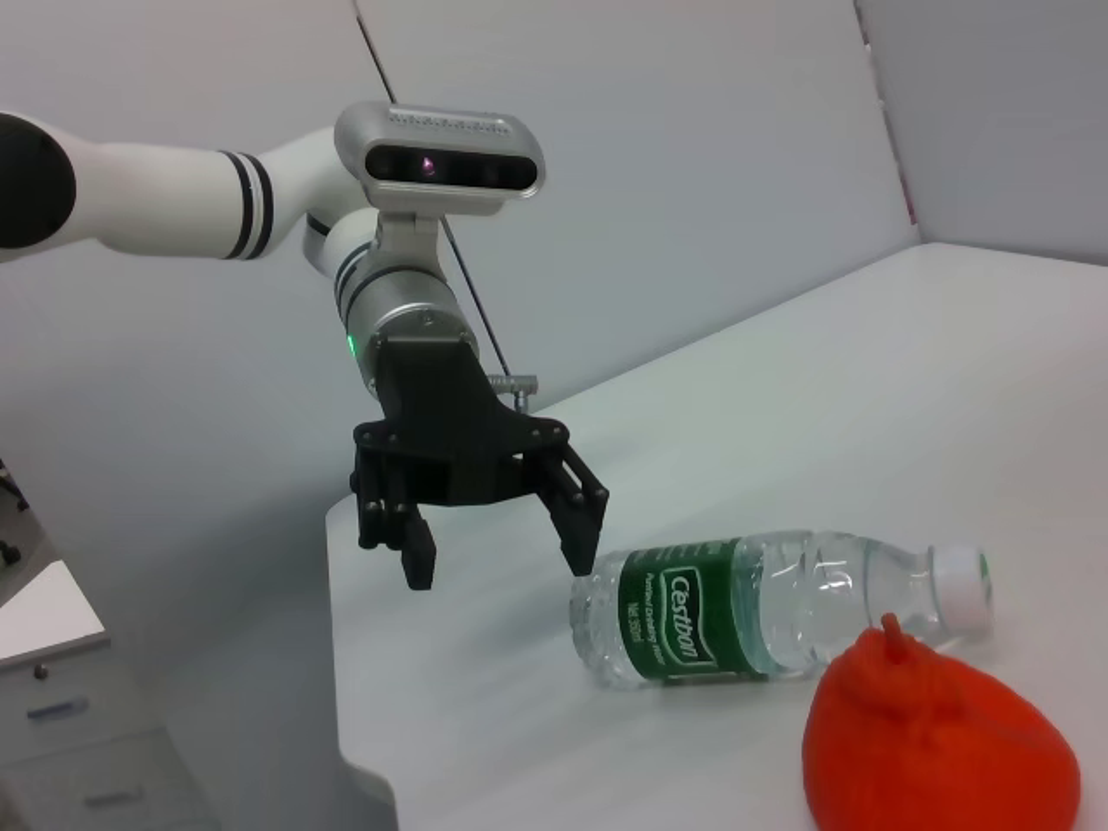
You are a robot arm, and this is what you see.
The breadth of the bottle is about 6 cm.
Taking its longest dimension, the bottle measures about 18 cm.
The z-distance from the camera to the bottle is 43 cm.
